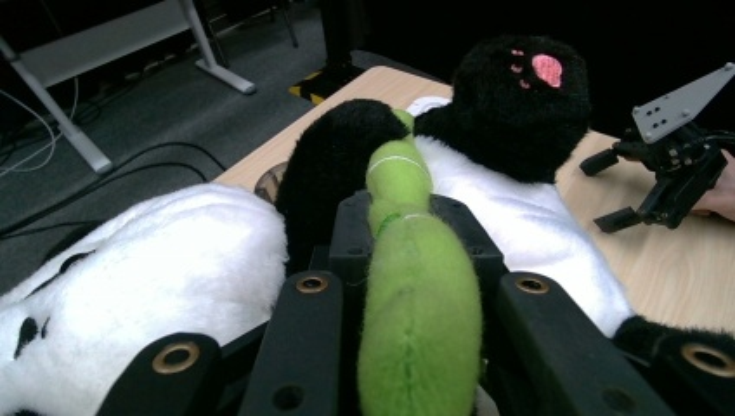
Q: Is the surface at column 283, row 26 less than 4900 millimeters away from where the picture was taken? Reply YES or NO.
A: YES
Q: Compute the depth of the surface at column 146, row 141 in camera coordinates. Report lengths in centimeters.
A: 170.6 centimeters
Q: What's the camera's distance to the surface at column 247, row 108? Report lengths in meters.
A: 1.837 meters
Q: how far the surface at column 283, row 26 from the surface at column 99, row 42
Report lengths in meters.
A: 1.116 meters
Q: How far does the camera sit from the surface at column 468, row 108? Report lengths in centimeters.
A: 13.4 centimeters
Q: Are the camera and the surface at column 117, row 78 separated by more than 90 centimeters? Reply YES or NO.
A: YES
